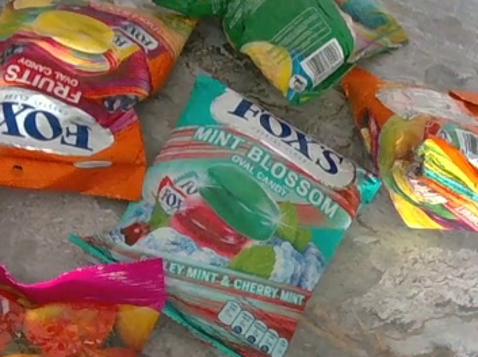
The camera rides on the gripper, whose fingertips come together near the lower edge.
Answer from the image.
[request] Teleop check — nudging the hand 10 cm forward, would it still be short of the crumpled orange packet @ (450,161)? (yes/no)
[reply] yes
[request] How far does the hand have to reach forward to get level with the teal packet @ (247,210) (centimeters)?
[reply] 17.5 cm
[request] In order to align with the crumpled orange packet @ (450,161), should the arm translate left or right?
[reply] right
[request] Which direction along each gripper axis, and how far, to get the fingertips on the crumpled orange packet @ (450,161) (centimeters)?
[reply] 9.2 cm right; 3.4 cm down; 14.8 cm forward
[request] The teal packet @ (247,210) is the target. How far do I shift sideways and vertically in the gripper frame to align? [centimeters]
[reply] 0.1 cm left; 7.5 cm down
